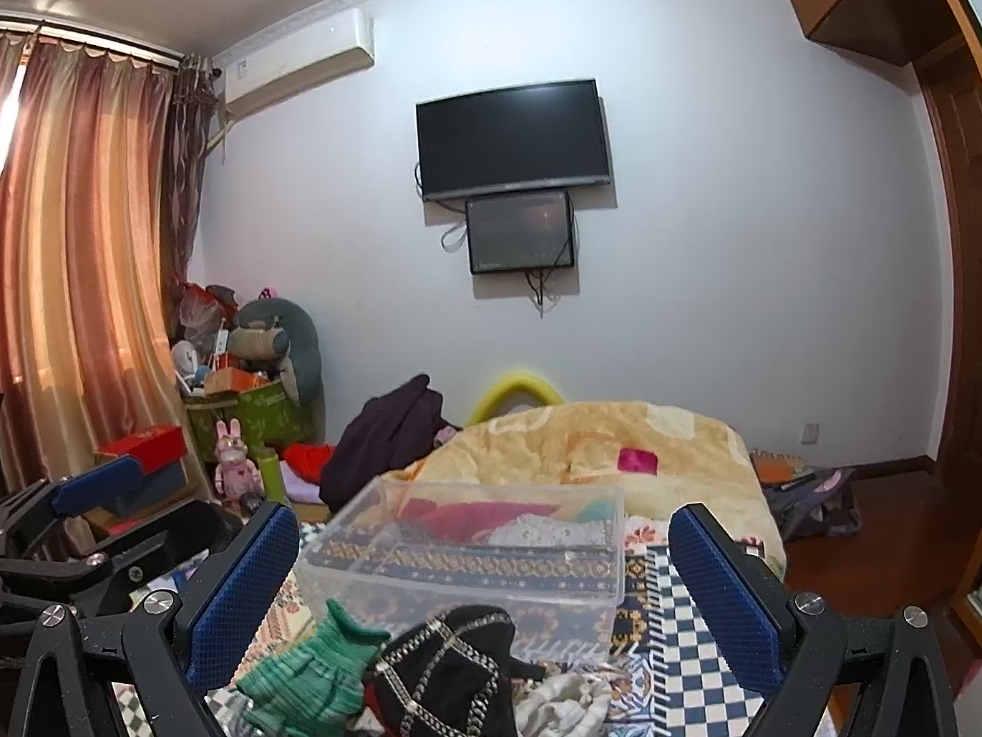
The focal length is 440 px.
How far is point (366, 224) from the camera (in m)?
1.789
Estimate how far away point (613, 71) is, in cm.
139.8
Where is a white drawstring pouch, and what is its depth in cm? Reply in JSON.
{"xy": [559, 720], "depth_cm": 20.3}
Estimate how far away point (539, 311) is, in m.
1.712
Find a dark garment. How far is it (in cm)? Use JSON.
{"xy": [396, 426], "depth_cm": 110.4}
